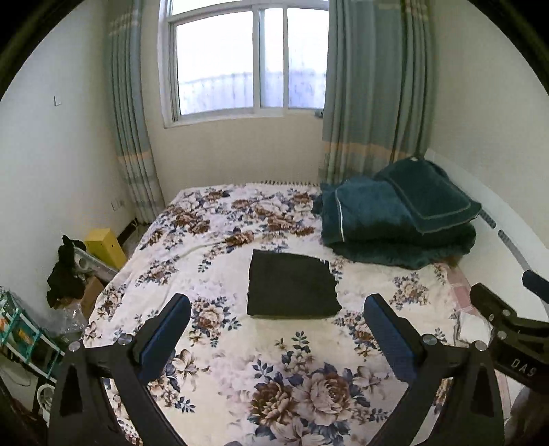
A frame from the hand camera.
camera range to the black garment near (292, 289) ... 43.5 centimeters
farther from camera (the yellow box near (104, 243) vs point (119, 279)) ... the yellow box near (104, 243)
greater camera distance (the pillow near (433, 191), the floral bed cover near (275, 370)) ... the pillow
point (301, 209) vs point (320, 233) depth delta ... 11.2 centimeters
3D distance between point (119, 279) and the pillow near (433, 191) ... 99.8 centimeters
